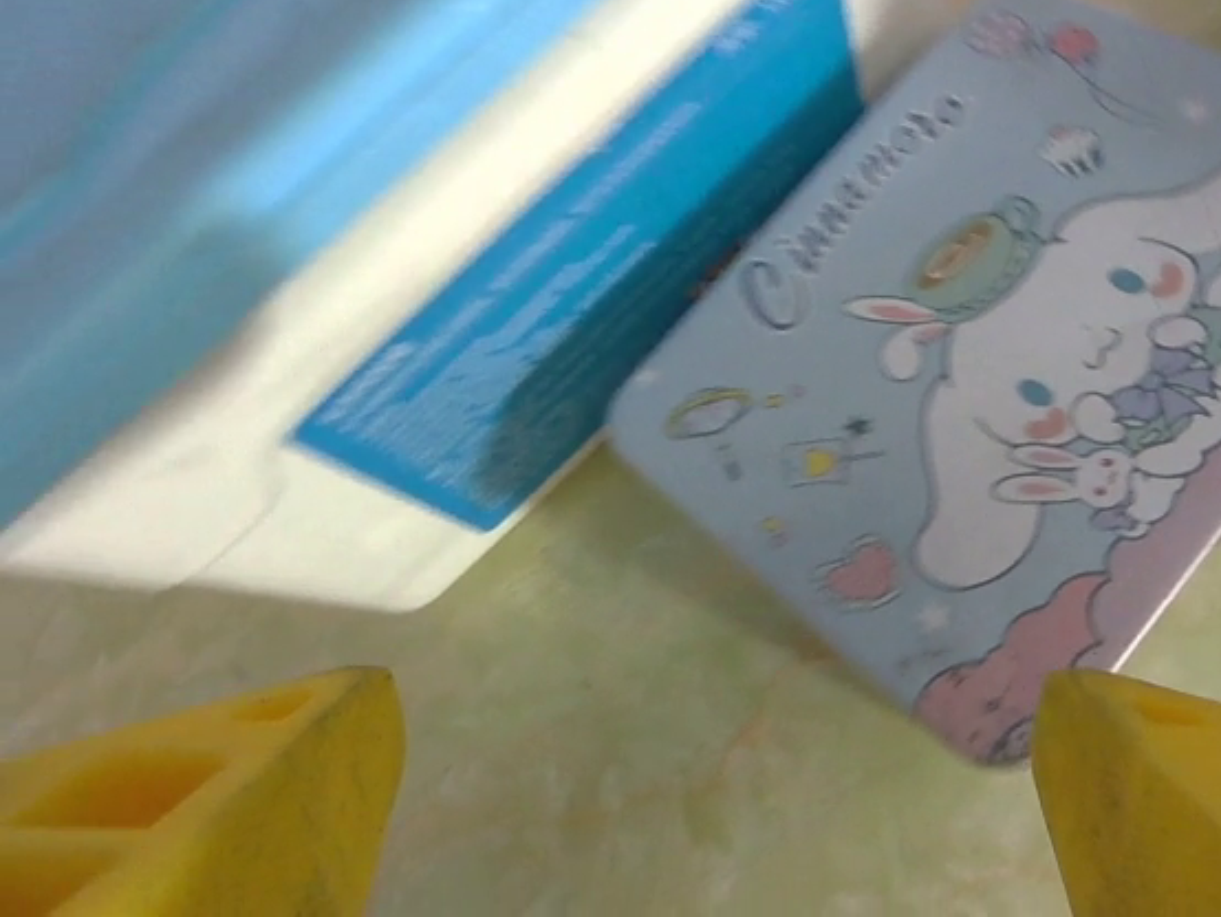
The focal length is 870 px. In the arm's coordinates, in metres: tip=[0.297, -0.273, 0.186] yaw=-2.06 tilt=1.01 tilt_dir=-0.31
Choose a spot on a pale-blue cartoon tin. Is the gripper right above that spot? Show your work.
Pale-blue cartoon tin: at (1059, 344)
Spot straight below the gripper: (881, 764)
Gap right in the picture ≈ 0.055 m
Gap up in the picture ≈ 0.082 m
Picture right, in the arm's axes = (cos(yaw), sin(yaw)) = (cos(-2.06), sin(-2.06)) = (-0.470, -0.883)
Picture up, in the arm's axes = (-sin(yaw), cos(yaw)) = (0.883, -0.470)
Move = gap right × picture right + gap up × picture up = 0.055 × (-0.470, -0.883) + 0.082 × (0.883, -0.470) = (0.047, -0.087) m
Target = tip + move = (0.297, -0.273) + (0.047, -0.087) = (0.344, -0.360) m
Length of the move = √(0.047² + (-0.087)²) = 0.099 m
Lined up (within 0.02 m)? 0.099 ≥ 0.02, so no
